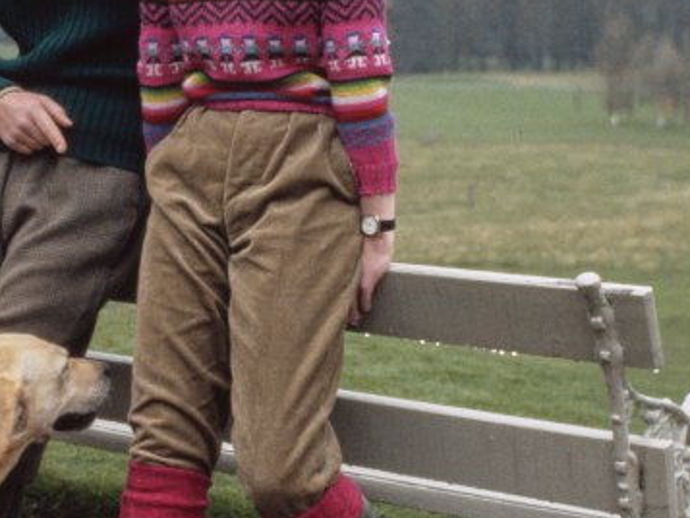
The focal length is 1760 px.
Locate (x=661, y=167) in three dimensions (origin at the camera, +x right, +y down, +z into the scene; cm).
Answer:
(1090, -318, 6208)

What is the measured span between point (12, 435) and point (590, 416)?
7402 millimetres

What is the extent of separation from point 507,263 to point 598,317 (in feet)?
123

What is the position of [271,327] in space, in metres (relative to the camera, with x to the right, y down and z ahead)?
(-0.17, 0.16, 4.05)

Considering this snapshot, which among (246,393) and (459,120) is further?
(459,120)

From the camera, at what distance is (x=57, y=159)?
4.51m

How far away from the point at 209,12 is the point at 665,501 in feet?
5.22

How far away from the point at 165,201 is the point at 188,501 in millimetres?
713

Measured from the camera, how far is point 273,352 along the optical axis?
13.3 ft

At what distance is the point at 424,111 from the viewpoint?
6864cm

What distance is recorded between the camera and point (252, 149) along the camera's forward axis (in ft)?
13.4

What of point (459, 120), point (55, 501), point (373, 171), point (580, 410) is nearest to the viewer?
point (373, 171)

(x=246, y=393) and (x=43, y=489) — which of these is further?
(x=43, y=489)

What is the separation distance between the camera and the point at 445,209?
4980cm

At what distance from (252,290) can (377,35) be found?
0.65m

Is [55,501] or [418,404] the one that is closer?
[418,404]

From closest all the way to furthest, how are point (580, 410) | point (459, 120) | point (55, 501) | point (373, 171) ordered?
point (373, 171) < point (55, 501) < point (580, 410) < point (459, 120)

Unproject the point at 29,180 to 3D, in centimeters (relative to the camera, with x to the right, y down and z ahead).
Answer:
(-81, -20, 450)

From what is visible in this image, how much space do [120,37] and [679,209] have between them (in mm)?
47376

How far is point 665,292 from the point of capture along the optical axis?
36.1m

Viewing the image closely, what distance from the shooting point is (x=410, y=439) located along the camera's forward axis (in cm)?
461

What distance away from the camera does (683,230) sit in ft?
149

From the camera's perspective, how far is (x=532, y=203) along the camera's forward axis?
50.6 m
